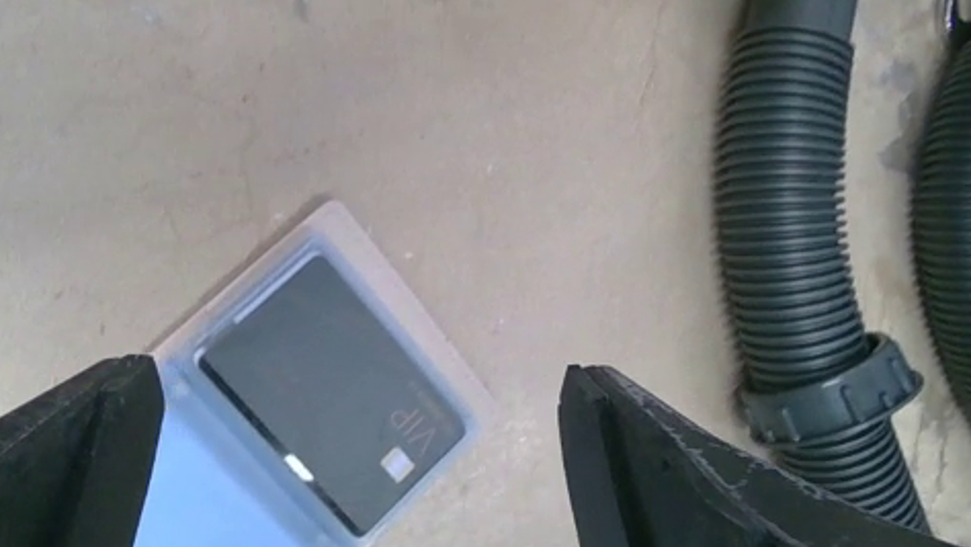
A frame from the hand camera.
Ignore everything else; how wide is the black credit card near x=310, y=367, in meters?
0.057 meters.

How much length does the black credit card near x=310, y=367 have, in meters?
0.086 meters.

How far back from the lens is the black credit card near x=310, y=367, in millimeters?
308 millimeters.

